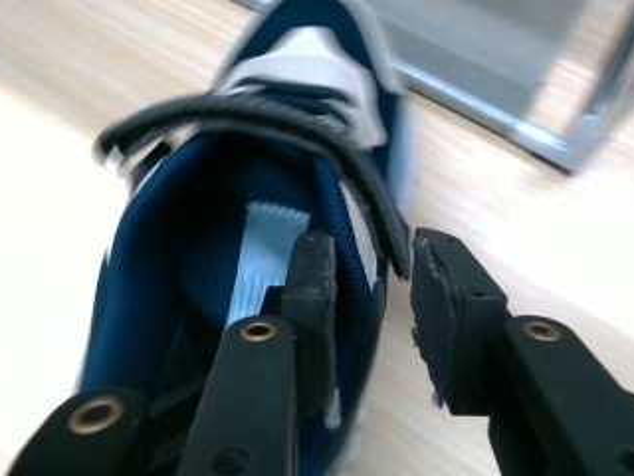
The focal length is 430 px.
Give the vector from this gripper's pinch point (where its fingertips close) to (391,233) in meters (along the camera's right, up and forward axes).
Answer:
(0.006, 0.008, 0.004)

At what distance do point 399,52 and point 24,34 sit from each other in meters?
0.202

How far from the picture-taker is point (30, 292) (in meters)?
0.193

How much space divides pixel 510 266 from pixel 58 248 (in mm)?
202

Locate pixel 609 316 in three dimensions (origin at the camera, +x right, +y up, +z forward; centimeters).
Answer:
(12.5, -3.4, 17.7)

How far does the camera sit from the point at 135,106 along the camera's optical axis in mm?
221

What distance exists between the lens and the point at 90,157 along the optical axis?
21.3cm

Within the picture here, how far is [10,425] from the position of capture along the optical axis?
176 mm

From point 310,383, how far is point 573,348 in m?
0.043

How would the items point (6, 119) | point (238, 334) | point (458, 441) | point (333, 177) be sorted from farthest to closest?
point (6, 119)
point (458, 441)
point (333, 177)
point (238, 334)

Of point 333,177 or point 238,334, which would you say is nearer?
point 238,334

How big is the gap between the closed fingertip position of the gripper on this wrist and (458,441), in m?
0.100

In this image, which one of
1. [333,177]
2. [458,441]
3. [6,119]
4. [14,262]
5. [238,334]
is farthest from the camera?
[6,119]

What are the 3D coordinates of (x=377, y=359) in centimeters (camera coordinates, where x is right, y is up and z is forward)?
(2.5, -5.0, 17.6)

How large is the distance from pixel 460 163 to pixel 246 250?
0.120 m

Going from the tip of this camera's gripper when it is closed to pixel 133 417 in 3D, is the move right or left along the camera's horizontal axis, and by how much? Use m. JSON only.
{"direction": "left", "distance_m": 0.038}

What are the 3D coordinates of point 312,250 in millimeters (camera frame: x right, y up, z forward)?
(-1, -3, 91)

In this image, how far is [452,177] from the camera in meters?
0.201

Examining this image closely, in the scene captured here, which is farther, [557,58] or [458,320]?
[557,58]

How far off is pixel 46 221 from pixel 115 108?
0.213 ft

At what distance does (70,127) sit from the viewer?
21.9 centimetres

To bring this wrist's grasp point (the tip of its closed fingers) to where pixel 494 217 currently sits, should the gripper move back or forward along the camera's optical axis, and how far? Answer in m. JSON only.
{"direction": "forward", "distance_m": 0.082}

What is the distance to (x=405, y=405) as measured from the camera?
0.559ft

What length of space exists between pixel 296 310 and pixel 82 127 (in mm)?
195

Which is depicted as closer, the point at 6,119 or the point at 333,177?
the point at 333,177

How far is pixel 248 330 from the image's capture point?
0.072 meters

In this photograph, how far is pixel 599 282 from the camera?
182 millimetres
